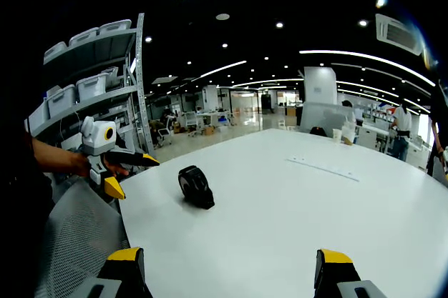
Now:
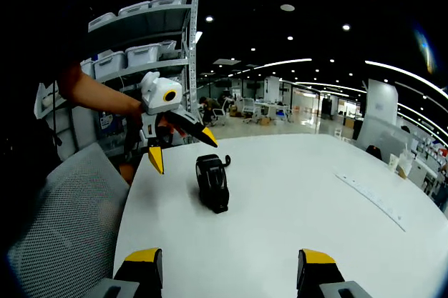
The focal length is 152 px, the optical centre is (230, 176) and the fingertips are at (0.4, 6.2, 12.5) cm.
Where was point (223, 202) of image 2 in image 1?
[209, 199]
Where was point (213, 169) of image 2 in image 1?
[197, 175]
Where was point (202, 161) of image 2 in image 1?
[185, 172]
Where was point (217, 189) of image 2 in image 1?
[203, 190]
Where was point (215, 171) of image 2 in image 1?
[199, 176]
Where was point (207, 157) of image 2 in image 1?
[188, 169]
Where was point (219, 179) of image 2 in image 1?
[203, 182]
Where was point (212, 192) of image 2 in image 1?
[201, 193]
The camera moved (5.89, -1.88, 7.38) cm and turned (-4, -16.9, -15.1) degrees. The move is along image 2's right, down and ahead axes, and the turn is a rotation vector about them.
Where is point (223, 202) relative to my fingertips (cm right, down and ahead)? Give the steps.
Same point in image 1: (209, 199)
Lens distortion: small
With the camera's turn undone = (209, 199) rotated by (4, 16.9, 15.1) degrees = (250, 188)
Parallax in x = 250 - 223 = 27 px
Pixels from centre = 250 - 230 = 20 px
Depth = (focal length × move right - pixels from centre × move ahead) / parallax = (152 × 5.89 - 20 × 7.38) / 27 = (895.28 - 147.6) / 27 = 747.68 / 27 = 27.7 cm
Right of the camera = (x - centre x) × depth / focal length = (223 - 230) × 27.7 / 152 = -1.3 cm
Down from the camera = (y - centre y) × depth / focal length = (202 - 176) × 27.7 / 152 = 4.7 cm
Offset = (right, down, depth) - fingertips = (-1.3, 4.7, 27.7) - (0.4, 6.2, 12.5) = (-1.7, -1.5, 15.2) cm
If I closed now, would that point be between the fingertips? no
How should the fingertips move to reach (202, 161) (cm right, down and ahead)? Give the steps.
Same point in image 1: (185, 172)
Lens distortion: small
With the camera's turn undone = (185, 172) rotated by (4, 16.9, 15.1) degrees = (234, 156)
Parallax in x = 234 - 202 = 32 px
Pixels from centre = 234 - 230 = 4 px
Depth = (focal length × move right - pixels from centre × move ahead) / parallax = (152 × 5.89 - 4 × 7.38) / 32 = (895.28 - 29.52) / 32 = 865.76 / 32 = 27.1 cm
Right of the camera ≈ -5.1 cm
Down from the camera ≈ -2.9 cm
Offset = (right, down, depth) - fingertips = (-5.1, -2.9, 27.1) - (0.4, 6.2, 12.5) = (-5.5, -9.1, 14.6) cm
If I closed now, would that point be between the fingertips? no
